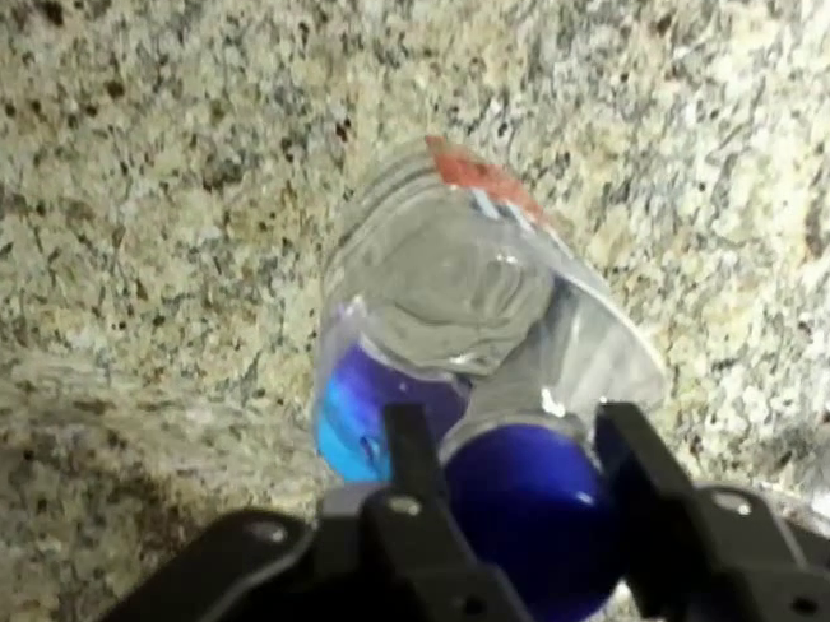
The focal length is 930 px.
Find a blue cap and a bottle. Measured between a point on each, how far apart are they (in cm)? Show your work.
Blue cap: at (533, 510), depth ~ 13.9 cm
Bottle: at (477, 329), depth ~ 18.1 cm
Difference in the image plane ~ 2.9 cm
Depth difference = 18.1 - 13.9 = 4.2 cm
Total distance = sqrt(difference in the image plane**2 + depth difference**2) = sqrt(2.9**2 + 4.2**2) = 5.1 cm
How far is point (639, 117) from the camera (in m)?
0.449
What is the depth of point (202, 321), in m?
0.469
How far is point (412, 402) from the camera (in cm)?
18.1
